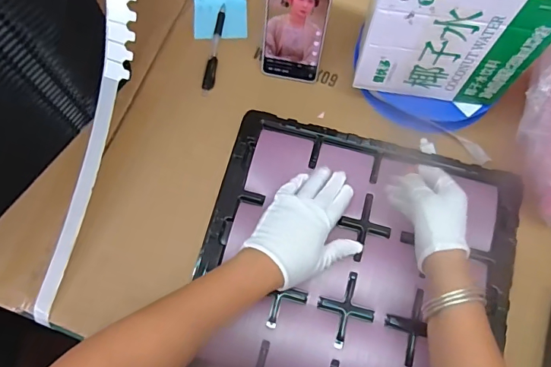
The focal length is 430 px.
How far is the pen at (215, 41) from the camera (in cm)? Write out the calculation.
Edge pixels: (223, 6), (206, 92)
True size parallel to the image plane: about 12.2 cm
Size in pixels = sqrt((223 - 206)^2 + (92 - 6)^2) = 88 px
Distance = focal length * true size / size in pixels = 430 * 12.2 / 88 = 59.6 cm
